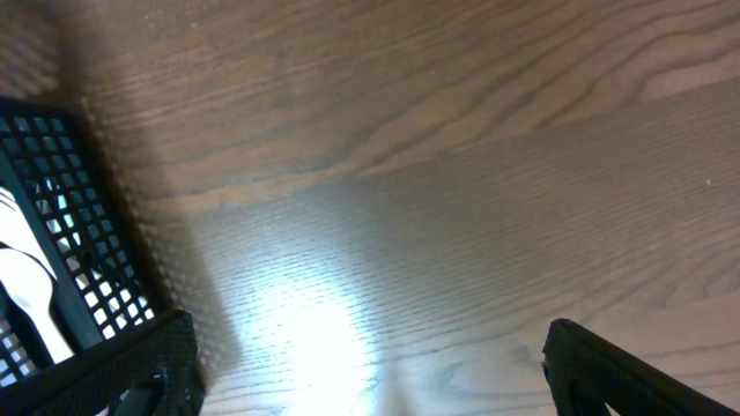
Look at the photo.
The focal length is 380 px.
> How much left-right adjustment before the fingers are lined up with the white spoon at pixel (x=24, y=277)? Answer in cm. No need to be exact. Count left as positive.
26
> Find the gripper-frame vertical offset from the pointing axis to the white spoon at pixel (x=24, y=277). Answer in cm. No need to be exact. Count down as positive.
10
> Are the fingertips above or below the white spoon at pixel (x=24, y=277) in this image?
below
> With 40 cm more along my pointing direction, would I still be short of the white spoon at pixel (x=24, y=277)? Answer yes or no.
no
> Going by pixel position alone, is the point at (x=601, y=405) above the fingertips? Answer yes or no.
no
